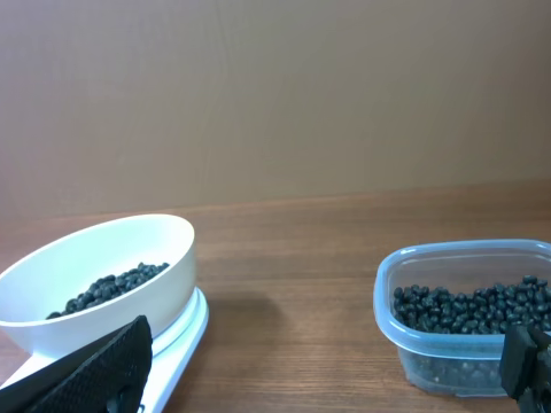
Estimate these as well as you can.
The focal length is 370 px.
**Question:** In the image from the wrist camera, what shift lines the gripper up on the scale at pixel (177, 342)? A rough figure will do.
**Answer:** 14cm to the left, then 18cm down

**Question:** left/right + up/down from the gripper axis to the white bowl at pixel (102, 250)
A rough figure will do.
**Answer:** 25cm to the left, then 14cm down

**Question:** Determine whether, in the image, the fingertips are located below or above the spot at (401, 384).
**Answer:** above

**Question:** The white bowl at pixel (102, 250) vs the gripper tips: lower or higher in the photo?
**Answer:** higher

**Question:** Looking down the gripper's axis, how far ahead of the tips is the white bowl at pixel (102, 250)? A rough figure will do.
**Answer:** around 27cm

